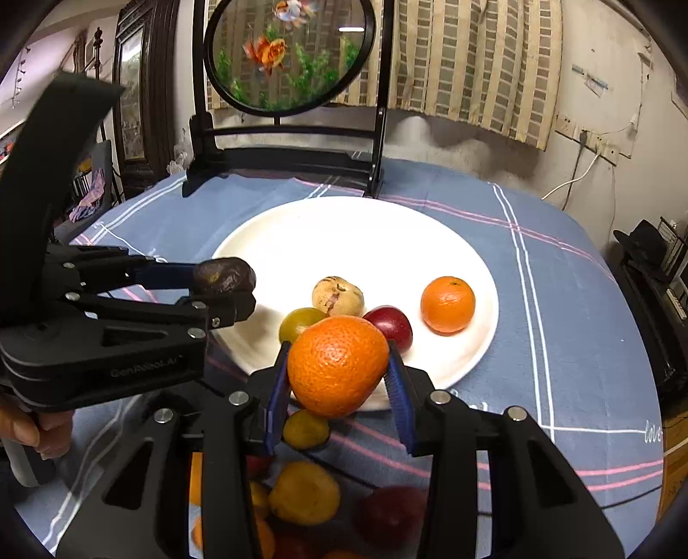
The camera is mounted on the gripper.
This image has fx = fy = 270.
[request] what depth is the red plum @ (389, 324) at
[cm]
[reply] That's 16.5 cm.
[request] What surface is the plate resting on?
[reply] It is on a table covered with a blue cloth that has white and pink lines.
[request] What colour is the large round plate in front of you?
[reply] White
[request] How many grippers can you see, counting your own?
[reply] There are two grippers in view.
